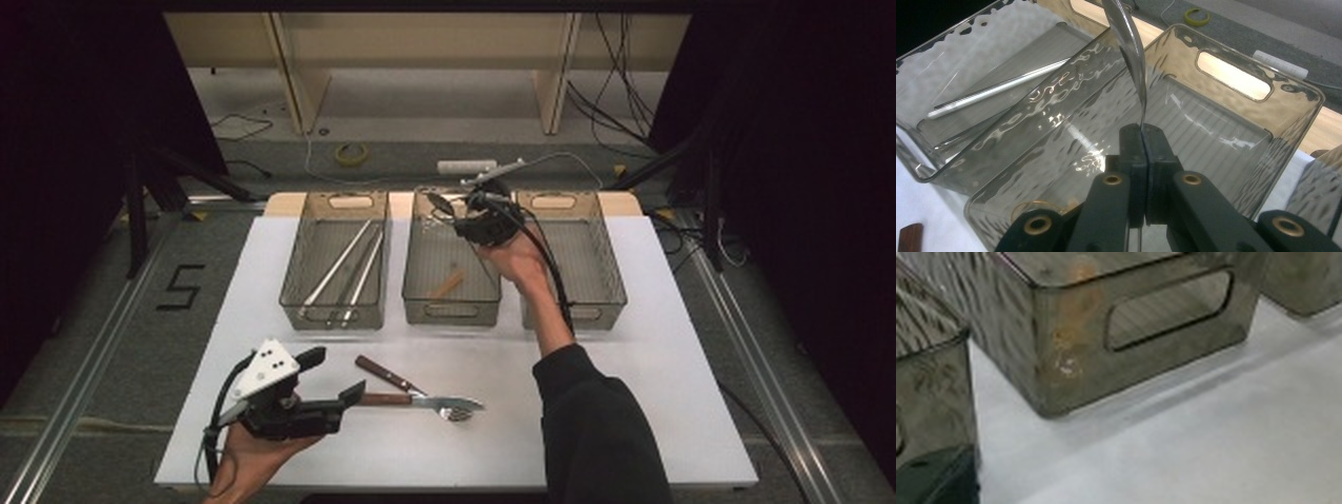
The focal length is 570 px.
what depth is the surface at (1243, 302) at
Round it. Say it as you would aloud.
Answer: thirty-four centimetres
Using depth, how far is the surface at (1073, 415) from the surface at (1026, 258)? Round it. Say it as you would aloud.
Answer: seventeen centimetres
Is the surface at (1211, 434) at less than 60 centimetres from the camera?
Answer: yes
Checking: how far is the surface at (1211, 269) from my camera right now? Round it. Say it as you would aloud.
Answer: thirty centimetres
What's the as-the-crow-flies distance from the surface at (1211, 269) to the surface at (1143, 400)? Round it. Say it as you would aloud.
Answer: eight centimetres
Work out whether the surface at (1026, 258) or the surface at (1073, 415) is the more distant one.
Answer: the surface at (1026, 258)
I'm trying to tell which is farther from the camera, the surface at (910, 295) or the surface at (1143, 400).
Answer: the surface at (1143, 400)
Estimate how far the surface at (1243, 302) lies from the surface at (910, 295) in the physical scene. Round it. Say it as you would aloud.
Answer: eighteen centimetres
